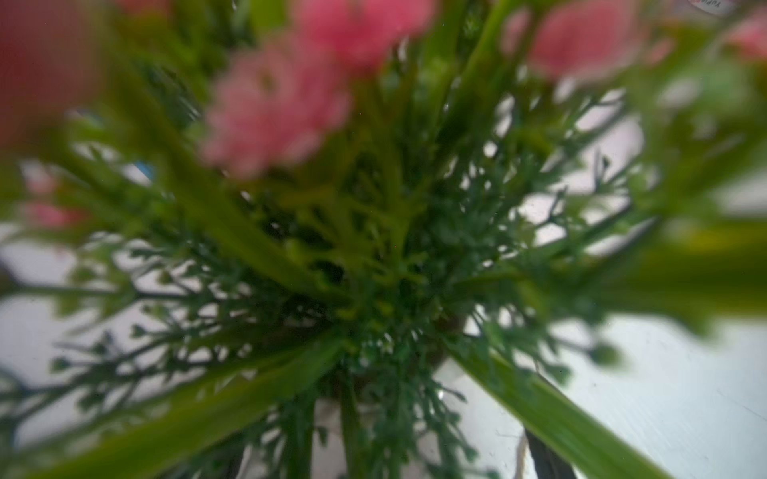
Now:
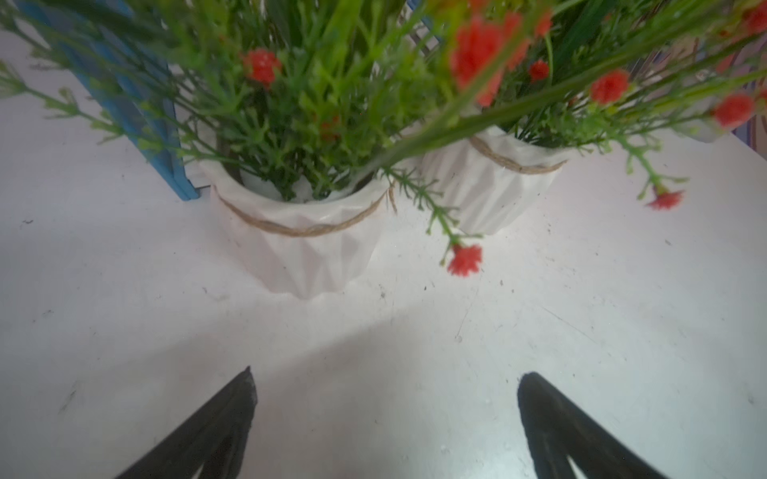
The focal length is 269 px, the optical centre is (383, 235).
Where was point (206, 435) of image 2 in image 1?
on the gripper
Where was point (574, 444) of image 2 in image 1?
on the gripper
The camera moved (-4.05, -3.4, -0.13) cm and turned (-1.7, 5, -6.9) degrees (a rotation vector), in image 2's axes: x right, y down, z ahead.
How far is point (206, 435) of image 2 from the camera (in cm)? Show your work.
Same point in image 1: it moves with the camera, so can't triangulate
Depth ≈ 7.2 cm
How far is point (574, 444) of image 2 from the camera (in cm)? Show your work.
Same point in image 1: it moves with the camera, so can't triangulate
Depth ≈ 6.6 cm
